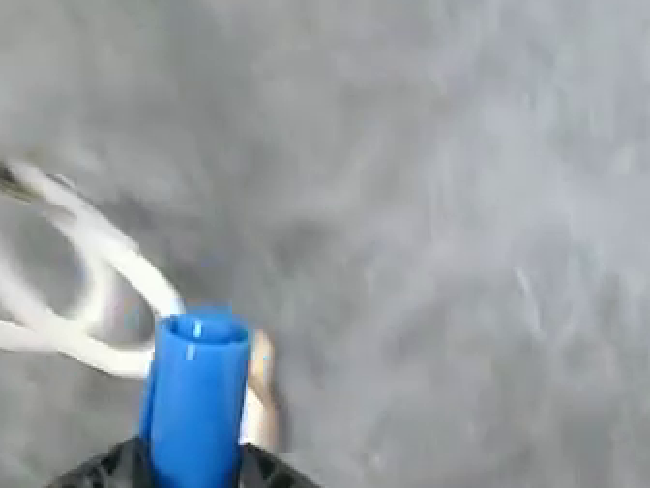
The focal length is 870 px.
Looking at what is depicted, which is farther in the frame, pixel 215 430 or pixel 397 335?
pixel 397 335

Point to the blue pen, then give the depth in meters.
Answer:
(196, 384), 0.114 meters

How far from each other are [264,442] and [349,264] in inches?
2.13

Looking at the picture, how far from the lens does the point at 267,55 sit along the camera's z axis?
0.256 m

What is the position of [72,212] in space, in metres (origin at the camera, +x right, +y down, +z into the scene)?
(-0.071, -0.009, 0.243)

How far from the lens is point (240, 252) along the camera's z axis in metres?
0.241

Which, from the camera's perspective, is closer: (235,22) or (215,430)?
(215,430)

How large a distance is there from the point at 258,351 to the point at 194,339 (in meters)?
0.121

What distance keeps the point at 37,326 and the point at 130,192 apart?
0.046m

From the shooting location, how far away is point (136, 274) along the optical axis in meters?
0.239

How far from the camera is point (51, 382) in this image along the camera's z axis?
232 mm

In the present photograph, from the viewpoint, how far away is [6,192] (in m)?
0.244

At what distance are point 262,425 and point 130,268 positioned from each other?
5.7 cm

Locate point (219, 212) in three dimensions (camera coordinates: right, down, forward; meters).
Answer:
(-0.029, -0.009, 0.244)

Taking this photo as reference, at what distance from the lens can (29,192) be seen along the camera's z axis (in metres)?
0.244

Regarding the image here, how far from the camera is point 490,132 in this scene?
0.253 m

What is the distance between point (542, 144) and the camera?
0.253 meters
